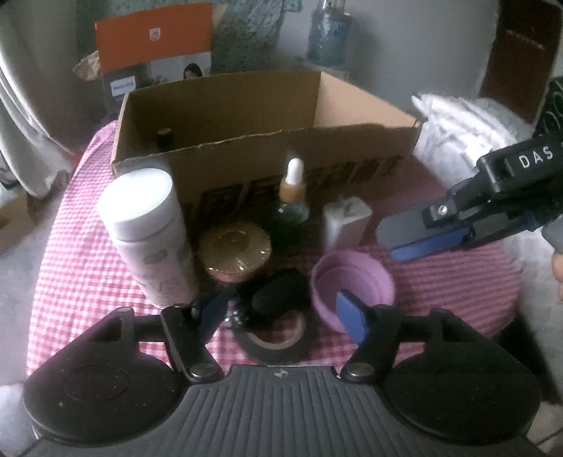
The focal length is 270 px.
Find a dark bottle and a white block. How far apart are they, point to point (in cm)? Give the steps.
Dark bottle: at (164, 137), depth ≈ 24.6 cm
White block: at (346, 221), depth ≈ 21.6 cm
Gap in the image plane ≈ 19.9 cm
Depth gap = 24.6 - 21.6 = 3.0 cm
Total distance = sqrt(gap in the image plane^2 + depth gap^2) = sqrt(19.9^2 + 3.0^2) = 20.1 cm
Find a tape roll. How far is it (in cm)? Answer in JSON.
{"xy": [278, 341], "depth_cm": 17.7}
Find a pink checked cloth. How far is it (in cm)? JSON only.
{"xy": [81, 253], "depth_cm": 21.9}
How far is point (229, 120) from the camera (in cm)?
36.3
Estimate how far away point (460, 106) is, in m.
0.55
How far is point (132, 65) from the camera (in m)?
0.68
